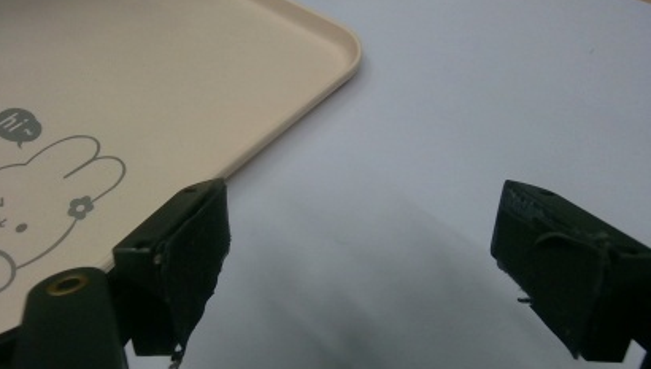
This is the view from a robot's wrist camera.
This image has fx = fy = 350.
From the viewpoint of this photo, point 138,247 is 0.06 meters away.
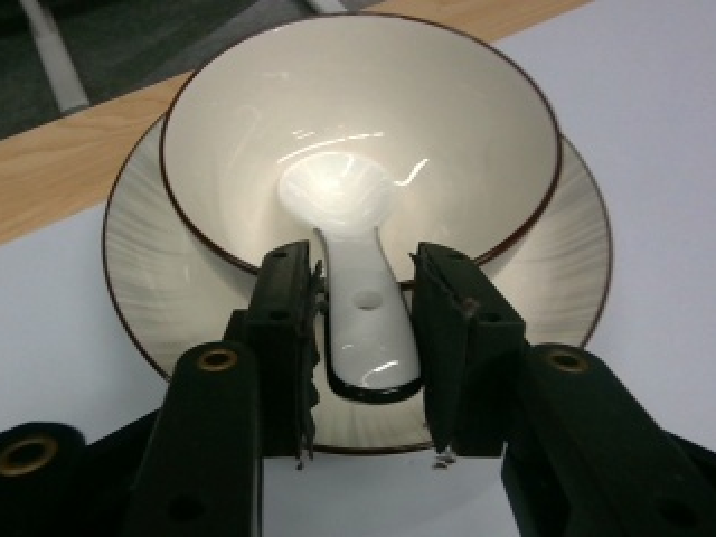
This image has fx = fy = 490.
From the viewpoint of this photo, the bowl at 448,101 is 0.17 meters away.
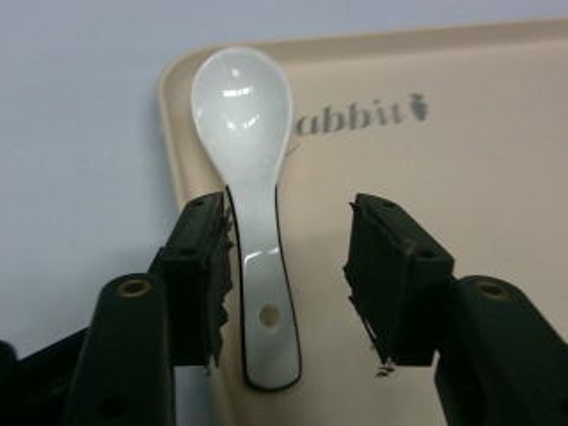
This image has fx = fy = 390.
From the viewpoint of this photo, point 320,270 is 0.14 meters away.
